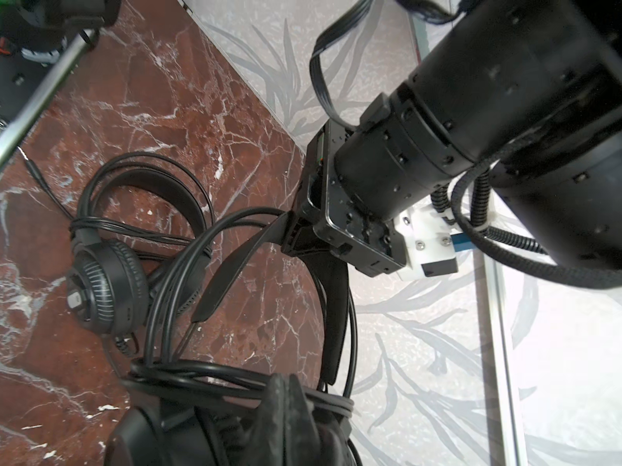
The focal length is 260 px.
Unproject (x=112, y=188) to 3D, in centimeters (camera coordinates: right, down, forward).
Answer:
(-26.7, -5.6, 32.3)

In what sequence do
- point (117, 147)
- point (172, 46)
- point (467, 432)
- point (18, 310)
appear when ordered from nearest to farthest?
point (18, 310) < point (117, 147) < point (172, 46) < point (467, 432)

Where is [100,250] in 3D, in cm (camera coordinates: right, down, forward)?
(-21.5, 1.7, 24.3)

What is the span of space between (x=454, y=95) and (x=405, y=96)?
0.024 meters

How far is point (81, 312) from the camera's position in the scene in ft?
0.794

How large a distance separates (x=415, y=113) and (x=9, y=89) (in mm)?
392

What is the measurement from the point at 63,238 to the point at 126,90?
215 millimetres

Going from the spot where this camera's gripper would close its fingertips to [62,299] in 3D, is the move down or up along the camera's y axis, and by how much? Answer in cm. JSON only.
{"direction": "down", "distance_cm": 2.1}

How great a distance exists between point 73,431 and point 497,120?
0.456 m

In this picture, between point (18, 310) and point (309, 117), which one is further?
point (309, 117)

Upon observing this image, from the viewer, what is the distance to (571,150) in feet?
0.422

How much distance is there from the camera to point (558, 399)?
52.7 cm

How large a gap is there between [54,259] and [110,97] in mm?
215

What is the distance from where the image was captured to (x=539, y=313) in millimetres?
588

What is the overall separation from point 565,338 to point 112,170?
0.818 metres

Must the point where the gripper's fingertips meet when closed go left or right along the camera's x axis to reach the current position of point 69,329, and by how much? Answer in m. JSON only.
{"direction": "left", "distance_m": 0.266}

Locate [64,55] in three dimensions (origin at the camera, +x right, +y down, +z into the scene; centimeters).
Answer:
(-30.5, -20.6, 29.0)

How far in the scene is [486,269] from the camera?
0.629 m

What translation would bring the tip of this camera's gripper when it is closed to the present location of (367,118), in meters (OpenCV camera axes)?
(0.044, -0.112, 0.061)

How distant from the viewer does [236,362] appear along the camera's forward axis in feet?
1.544

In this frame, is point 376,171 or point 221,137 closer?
point 376,171

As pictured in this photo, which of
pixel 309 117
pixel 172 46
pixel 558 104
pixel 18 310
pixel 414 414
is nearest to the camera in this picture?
pixel 558 104

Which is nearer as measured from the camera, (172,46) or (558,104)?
(558,104)

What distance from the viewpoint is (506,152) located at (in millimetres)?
140

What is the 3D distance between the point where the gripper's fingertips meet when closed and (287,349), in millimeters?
543

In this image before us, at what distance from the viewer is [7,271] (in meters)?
0.232

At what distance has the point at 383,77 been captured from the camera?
62.3 cm
